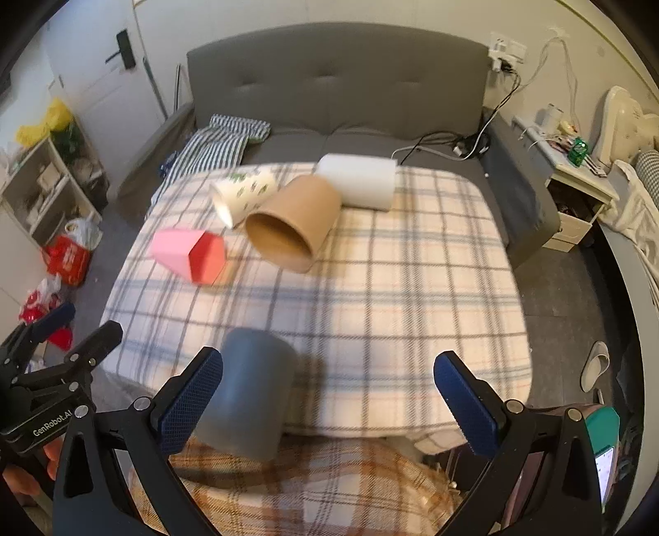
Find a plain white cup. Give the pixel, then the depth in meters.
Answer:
[358, 182], 0.297 meters

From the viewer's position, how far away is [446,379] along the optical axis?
92 millimetres

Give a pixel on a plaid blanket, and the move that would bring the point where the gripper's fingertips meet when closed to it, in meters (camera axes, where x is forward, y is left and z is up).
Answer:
(309, 491), offset (0.027, 0.017, -0.142)

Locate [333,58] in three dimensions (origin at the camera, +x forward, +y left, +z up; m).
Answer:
(0.626, -0.016, 0.745)

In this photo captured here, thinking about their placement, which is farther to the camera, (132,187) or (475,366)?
(132,187)

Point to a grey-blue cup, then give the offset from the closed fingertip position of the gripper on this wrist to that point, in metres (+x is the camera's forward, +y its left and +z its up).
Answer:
[251, 396], offset (0.037, 0.058, -0.051)

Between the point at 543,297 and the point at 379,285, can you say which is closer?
the point at 379,285

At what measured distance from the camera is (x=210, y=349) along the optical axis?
0.324ft

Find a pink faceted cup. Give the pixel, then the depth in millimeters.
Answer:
[188, 258], 241 millimeters

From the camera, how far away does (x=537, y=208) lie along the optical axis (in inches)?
18.23

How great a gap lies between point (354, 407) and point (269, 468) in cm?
9.8

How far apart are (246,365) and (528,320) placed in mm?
988

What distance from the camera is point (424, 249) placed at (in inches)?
12.04

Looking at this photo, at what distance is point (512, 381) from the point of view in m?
0.208

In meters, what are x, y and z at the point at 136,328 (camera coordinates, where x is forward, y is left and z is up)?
(0.260, 0.255, -0.068)

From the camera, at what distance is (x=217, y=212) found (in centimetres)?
36.0

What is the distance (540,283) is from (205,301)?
1.174 meters

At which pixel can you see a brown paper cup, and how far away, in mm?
(293,223), 231 mm

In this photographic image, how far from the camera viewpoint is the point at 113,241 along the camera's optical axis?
3.595 ft

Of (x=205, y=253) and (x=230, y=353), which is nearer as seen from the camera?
(x=230, y=353)

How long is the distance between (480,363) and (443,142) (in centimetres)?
86.3

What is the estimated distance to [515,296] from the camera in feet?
0.859
